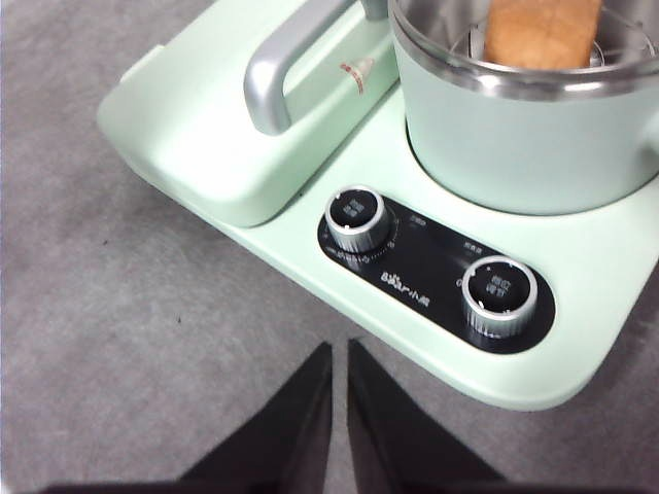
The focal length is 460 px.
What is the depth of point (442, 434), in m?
0.077
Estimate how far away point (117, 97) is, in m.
0.330
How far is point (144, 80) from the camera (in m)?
0.334
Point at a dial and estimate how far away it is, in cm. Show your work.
Location: (355, 211)
Edge pixels: (345, 187), (369, 250)
Size in the image = sqrt((369 - 345)^2 + (250 - 187)^2) = 67 px
True size: about 3.8 cm
Depth = focal length * true size / size in the image = 460 * 3.8 / 67 = 26.1 cm
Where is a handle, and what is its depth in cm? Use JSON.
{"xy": [269, 66], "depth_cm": 25.2}
